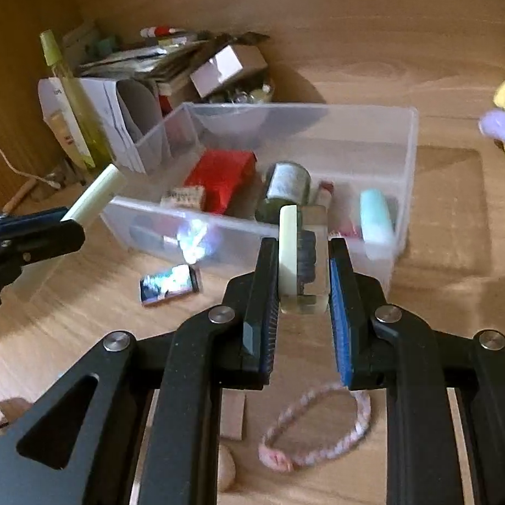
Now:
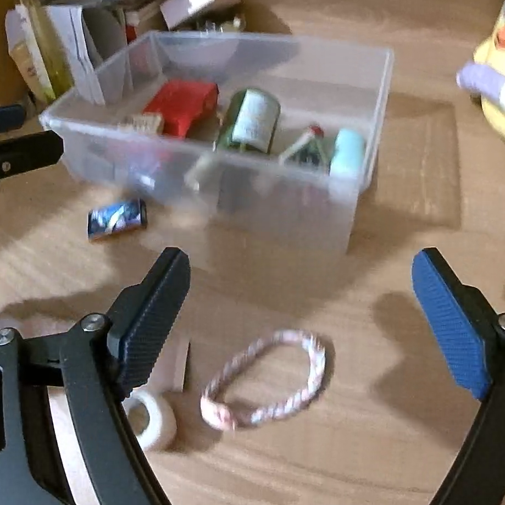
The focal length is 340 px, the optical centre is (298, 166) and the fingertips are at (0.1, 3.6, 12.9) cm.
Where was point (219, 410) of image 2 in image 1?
[275, 454]
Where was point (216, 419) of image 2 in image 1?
[272, 462]
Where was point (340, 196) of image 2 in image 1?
[377, 253]
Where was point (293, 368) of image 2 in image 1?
[342, 414]
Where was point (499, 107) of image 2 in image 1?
out of view
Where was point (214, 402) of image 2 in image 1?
[271, 447]
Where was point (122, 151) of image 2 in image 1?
[168, 222]
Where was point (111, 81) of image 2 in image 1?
[150, 151]
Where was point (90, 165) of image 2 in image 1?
[137, 235]
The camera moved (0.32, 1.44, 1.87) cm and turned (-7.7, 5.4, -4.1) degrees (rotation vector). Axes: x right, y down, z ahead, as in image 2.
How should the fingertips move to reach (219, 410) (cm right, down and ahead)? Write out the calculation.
Match in image 1: (275, 454)
Lens distortion: too large to triangulate
Depth by eye ≈ 13.3 cm
Right of the camera ≈ -3.9 cm
Down from the camera ≈ 12.1 cm
From the fingertips = (right, down, depth) − fingertips = (-3.9, 12.1, 13.3) − (0.1, 3.6, 12.9) = (-4.0, 8.5, 0.4) cm
Between the fingers? no
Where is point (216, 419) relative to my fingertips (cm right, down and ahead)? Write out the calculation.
Match in image 1: (272, 462)
Lens distortion: too large to triangulate
Depth by eye ≈ 13.0 cm
Right of the camera ≈ -4.1 cm
Down from the camera ≈ 12.5 cm
From the fingertips = (right, down, depth) − fingertips = (-4.1, 12.5, 13.0) − (0.1, 3.6, 12.9) = (-4.2, 8.9, 0.1) cm
Between the fingers? no
